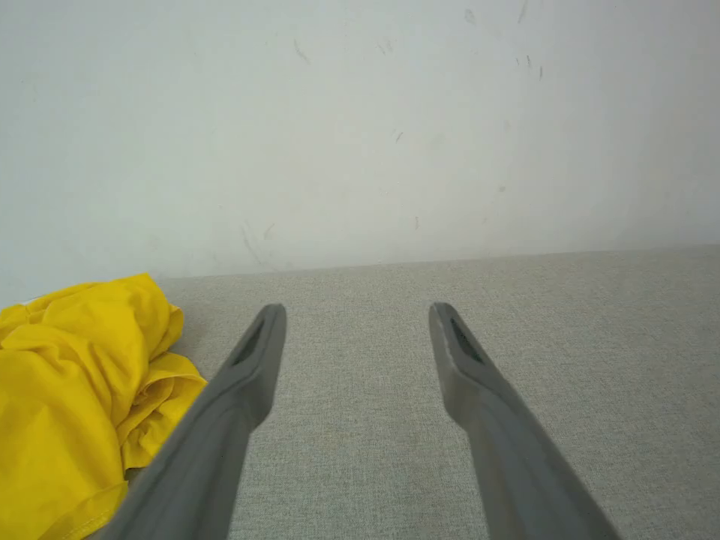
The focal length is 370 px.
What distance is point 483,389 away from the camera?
0.072m

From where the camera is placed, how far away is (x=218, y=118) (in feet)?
1.597

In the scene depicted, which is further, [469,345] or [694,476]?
[694,476]

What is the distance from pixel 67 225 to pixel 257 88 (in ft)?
1.198

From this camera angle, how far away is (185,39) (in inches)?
17.27

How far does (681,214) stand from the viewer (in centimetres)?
57.6

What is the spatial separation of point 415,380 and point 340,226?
13.43 inches

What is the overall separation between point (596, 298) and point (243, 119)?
0.467m

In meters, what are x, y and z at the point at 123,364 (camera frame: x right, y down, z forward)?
(-0.167, 0.067, 0.260)

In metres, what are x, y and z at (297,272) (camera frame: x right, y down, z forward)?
(-0.076, 0.003, 0.449)

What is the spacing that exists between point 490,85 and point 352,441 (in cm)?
45.5

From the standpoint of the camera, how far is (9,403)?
22.2cm

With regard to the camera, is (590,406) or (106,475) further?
(590,406)

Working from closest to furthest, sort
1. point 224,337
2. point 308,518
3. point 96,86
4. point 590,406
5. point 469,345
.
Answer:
1. point 469,345
2. point 308,518
3. point 590,406
4. point 224,337
5. point 96,86

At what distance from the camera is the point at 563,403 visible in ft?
0.823

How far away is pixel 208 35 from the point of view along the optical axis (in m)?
0.437

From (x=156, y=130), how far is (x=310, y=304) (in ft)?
1.077

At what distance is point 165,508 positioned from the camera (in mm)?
53

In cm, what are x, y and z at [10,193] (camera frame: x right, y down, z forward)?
(-50.4, -11.0, 53.2)

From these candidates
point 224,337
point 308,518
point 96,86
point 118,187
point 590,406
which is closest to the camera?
point 308,518

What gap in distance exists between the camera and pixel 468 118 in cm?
49.3

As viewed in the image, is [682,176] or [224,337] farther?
[682,176]

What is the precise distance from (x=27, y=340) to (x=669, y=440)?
1.450 ft
